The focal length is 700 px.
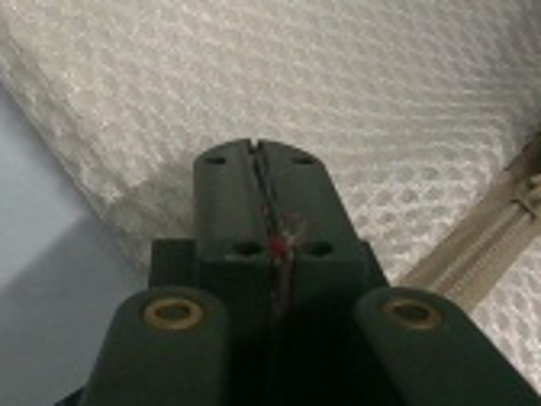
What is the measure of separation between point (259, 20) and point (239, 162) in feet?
0.136

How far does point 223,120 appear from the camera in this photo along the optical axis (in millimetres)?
118

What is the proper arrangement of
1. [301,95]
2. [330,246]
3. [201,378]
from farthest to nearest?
1. [301,95]
2. [330,246]
3. [201,378]

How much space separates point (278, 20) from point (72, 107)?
4.3cm

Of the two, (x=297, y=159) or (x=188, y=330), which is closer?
(x=188, y=330)

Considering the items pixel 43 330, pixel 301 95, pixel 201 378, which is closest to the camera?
pixel 201 378

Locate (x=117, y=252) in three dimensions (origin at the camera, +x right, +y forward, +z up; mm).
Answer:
(-24, 107, -8)

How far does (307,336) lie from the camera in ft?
0.253

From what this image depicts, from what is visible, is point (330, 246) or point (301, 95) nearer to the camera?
point (330, 246)

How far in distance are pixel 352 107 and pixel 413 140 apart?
0.042ft

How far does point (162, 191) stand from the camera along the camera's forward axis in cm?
10.3

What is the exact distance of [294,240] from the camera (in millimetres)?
79

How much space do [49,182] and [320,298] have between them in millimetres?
51

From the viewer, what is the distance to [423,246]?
0.367ft

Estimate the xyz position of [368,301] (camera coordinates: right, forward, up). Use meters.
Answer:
(0.009, 0.071, -0.010)

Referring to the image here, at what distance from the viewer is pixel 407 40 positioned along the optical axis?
138 mm

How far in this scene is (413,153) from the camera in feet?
0.425

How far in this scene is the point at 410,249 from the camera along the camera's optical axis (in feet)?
0.364

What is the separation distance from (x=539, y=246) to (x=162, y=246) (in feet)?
0.258

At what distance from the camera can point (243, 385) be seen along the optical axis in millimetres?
78

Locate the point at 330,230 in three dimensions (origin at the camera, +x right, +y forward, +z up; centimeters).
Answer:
(0.7, 8.2, -0.3)

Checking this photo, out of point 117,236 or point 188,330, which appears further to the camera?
point 117,236

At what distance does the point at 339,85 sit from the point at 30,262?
0.063 m
